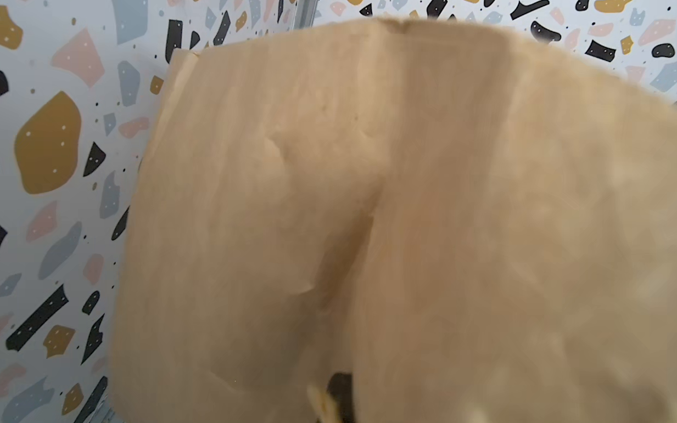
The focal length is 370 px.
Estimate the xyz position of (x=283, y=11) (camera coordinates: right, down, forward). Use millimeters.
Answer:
(-88, -302, 580)

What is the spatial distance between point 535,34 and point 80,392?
80.9cm

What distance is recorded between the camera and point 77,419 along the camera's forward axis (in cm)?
42.7

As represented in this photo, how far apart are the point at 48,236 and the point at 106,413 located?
0.886ft

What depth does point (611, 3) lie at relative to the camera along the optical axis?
1.877 feet

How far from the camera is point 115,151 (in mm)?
320

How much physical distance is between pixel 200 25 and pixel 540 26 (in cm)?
57.2

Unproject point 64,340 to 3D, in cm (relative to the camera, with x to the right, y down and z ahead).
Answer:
(-24.1, 10.5, 35.3)

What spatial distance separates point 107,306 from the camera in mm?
404

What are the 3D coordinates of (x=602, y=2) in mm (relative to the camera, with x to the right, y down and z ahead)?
(448, -332, 573)

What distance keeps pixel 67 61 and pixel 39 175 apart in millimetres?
73

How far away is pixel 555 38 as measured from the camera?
2.043 ft

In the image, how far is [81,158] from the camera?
0.287 meters

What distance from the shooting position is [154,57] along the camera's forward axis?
32.2 cm

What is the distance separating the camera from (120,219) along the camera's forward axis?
368mm

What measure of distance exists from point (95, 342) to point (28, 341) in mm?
104

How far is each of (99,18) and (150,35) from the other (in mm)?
57

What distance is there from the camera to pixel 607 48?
0.616m
